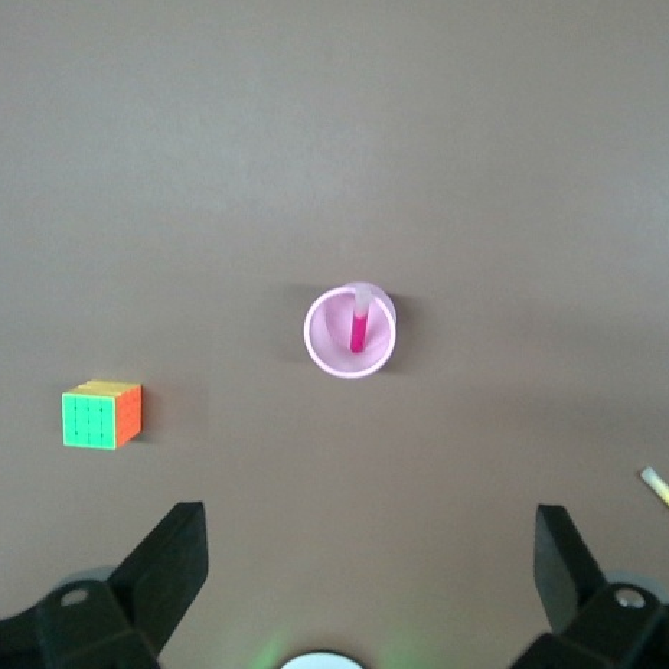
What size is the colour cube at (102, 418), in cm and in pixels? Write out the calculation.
Physical size: about 8.0 cm
Edge pixels: (102, 381), (102, 449)
Size in the image = 449 - 381 = 68 px
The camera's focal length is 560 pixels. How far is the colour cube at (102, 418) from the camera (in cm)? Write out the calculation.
Depth = focal length * physical size / size in the image = 560 * 8.0 / 68 = 65.9 cm
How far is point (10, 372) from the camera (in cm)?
66.7
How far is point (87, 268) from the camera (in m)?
0.64
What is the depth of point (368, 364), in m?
0.58
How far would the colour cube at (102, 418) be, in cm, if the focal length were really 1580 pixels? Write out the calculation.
Depth = focal length * physical size / size in the image = 1580 * 8.0 / 68 = 185.9 cm
